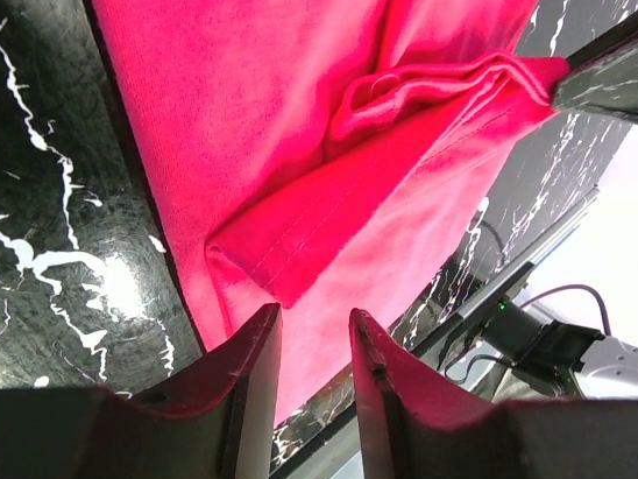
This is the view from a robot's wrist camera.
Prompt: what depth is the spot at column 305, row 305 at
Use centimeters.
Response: about 19.7 centimeters

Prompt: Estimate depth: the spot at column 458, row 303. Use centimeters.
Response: about 48.6 centimeters

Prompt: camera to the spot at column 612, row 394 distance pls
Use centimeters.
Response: about 46.4 centimeters

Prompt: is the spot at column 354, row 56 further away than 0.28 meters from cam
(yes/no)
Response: no

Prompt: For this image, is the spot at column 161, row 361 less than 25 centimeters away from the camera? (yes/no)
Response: yes

